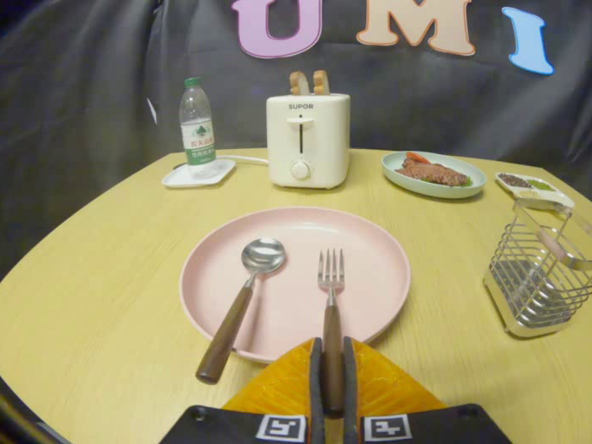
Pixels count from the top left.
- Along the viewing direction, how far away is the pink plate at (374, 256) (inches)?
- Looks like 10.6 inches.
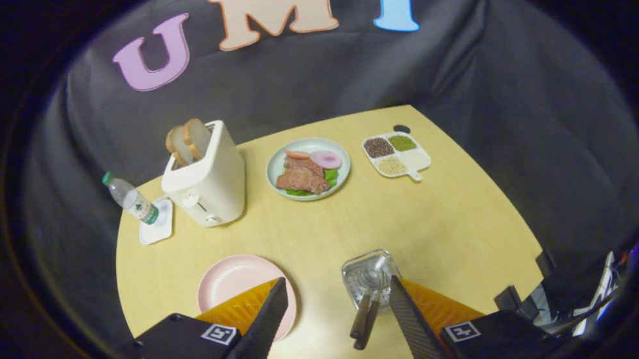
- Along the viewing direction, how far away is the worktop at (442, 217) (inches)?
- Looks like 16.1 inches.
